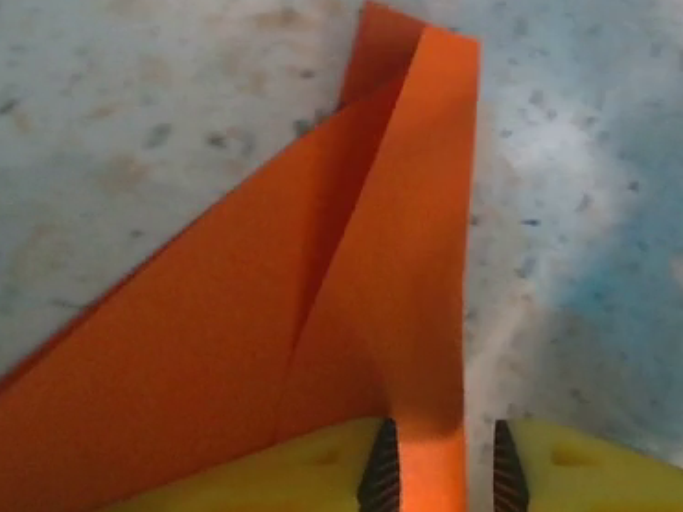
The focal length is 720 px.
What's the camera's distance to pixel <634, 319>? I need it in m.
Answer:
0.130 meters.
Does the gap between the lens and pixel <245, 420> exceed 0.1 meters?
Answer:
No.
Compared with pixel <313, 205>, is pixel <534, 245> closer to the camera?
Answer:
No.
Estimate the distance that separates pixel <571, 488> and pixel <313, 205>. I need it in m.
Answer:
0.038 meters.
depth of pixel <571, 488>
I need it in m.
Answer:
0.070 meters.
